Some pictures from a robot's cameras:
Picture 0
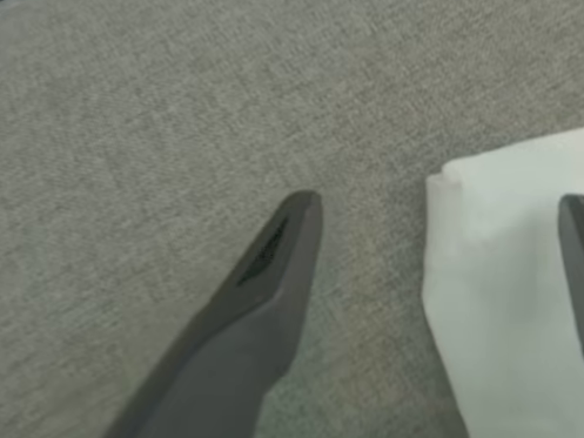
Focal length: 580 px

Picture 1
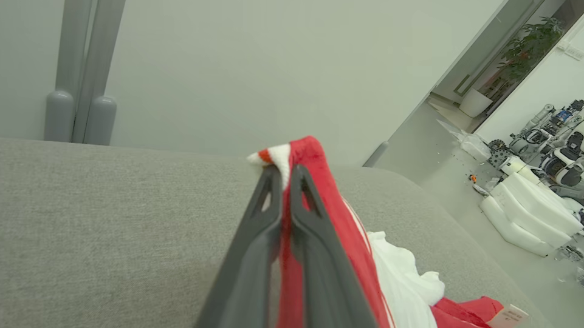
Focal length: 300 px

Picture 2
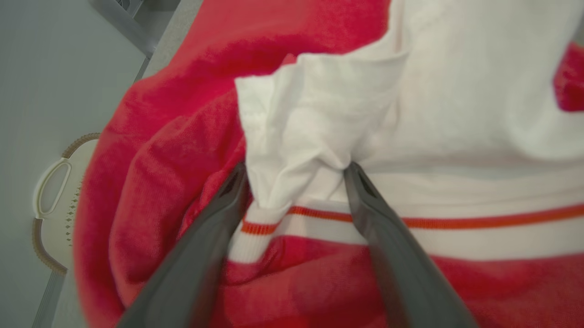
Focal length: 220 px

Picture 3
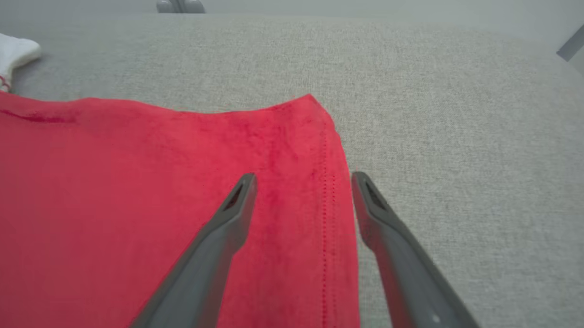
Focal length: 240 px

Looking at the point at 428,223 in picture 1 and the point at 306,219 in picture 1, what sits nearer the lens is the point at 306,219 in picture 1.
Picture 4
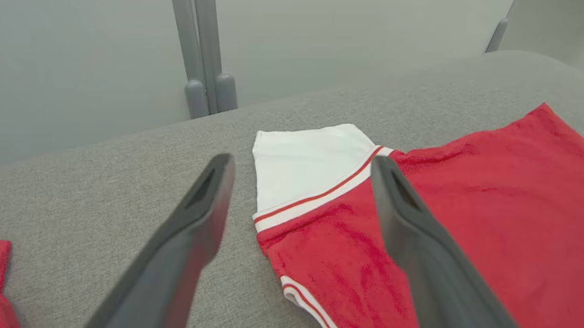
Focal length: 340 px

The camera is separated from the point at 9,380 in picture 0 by 123 mm.
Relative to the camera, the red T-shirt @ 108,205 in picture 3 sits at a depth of 128 mm.
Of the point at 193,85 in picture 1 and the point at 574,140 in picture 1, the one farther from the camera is the point at 574,140 in picture 1.
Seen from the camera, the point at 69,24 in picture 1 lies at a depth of 414 mm.
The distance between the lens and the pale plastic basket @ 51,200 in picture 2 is 412 mm.
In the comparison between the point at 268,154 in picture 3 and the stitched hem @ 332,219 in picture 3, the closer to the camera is the stitched hem @ 332,219 in picture 3.
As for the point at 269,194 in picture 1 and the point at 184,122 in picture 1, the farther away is the point at 184,122 in picture 1.
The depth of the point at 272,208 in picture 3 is 126 mm.
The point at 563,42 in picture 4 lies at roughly 1564 mm from the camera.
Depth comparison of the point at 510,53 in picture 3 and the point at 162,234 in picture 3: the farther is the point at 510,53 in picture 3.
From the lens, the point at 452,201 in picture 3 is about 135 mm away.
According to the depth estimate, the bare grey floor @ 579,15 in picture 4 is 1809 mm from the camera.
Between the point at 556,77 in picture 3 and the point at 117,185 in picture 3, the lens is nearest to the point at 117,185 in picture 3.
